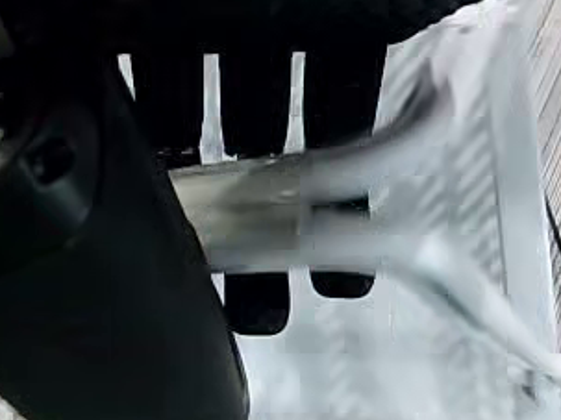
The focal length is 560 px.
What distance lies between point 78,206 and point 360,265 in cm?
6.4

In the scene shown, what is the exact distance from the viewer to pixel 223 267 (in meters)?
0.106

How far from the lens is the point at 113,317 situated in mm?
66

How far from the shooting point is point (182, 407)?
0.078m

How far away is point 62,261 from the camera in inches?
2.31

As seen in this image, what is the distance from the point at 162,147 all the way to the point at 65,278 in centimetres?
5.5

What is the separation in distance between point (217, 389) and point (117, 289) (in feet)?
0.090

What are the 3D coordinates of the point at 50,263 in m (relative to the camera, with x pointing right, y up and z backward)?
(-0.025, -0.006, -0.058)

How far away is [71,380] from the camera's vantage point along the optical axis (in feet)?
0.220

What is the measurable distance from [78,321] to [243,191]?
5.0cm

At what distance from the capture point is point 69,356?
0.065 metres

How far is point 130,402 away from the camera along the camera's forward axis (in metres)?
0.073

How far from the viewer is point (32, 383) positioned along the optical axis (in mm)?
66

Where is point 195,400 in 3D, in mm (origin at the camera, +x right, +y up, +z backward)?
(-12, -28, -80)

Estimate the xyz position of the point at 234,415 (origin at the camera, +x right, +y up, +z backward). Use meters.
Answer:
(-0.008, -0.033, -0.089)

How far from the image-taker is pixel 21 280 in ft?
0.189

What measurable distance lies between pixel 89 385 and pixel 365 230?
59 millimetres
